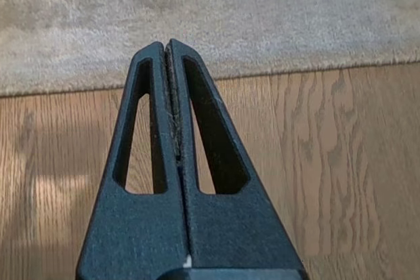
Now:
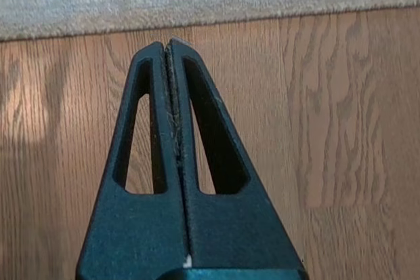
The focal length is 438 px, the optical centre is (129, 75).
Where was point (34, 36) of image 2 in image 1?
[47, 91]
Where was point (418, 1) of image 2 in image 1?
[394, 60]
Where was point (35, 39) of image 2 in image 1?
[49, 94]
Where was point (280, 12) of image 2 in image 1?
[270, 69]
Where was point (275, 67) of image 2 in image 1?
[268, 119]
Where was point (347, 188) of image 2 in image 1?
[343, 234]
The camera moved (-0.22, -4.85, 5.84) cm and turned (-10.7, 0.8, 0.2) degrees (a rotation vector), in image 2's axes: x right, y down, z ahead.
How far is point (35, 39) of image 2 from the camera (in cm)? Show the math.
In image 1: (49, 94)
Lens distortion: small
Without the rotation = (49, 94) rotated by (10.7, -0.8, -0.2) degrees = (42, 12)
Parallax in y = 12 - 39 = -27 px
Pixels from centre = 12 - 75 = -63 px
Depth = (focal length * move down - pixels from centre * move ahead) / parallax = (438 * (-4.85) - (-63) * 5.84) / (-27) = (-2124.3 - (-367.92)) / (-27) = -1756.38 / (-27) = 65.1 cm
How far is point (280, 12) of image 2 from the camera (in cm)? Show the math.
In image 1: (270, 69)
Lens distortion: small
Without the rotation = (270, 69) rotated by (10.7, -0.8, -0.2) degrees = (266, -14)
Parallax in y = -14 - 12 = -26 px
Pixels from centre = -14 - 75 = -89 px
Depth = (focal length * move down - pixels from centre * move ahead) / parallax = (438 * (-4.85) - (-89) * 5.84) / (-26) = (-2124.3 - (-519.76)) / (-26) = -1604.54 / (-26) = 61.7 cm
